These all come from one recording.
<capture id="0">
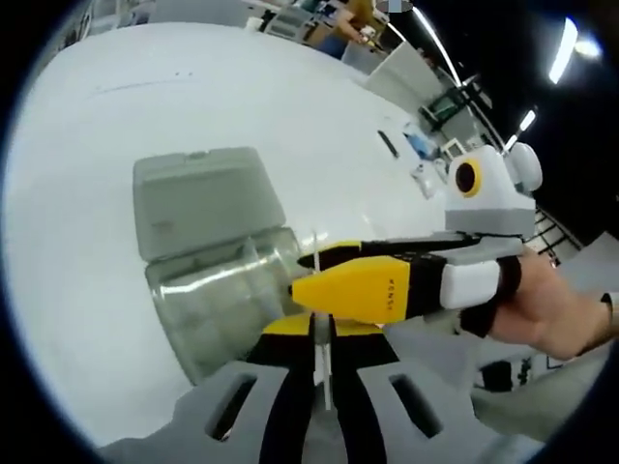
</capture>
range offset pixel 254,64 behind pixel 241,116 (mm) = 116
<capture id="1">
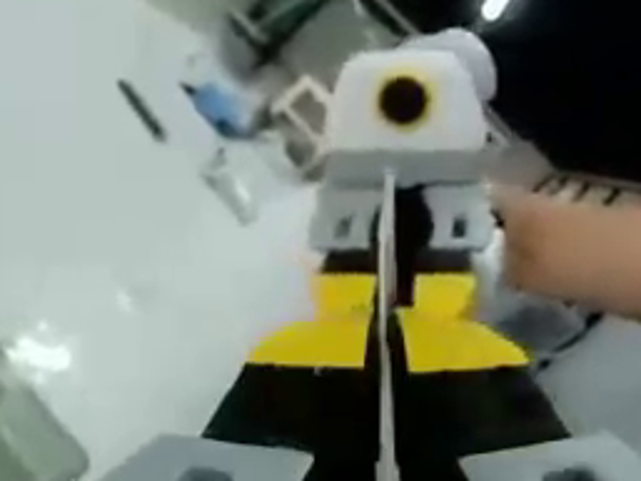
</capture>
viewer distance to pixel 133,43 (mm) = 946
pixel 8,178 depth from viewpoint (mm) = 392
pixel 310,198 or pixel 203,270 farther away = pixel 310,198
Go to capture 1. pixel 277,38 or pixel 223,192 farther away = pixel 277,38
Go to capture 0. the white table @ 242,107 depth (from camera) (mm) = 332
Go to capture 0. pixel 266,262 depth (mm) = 243
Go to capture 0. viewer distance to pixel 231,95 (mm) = 331
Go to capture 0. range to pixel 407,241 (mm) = 151
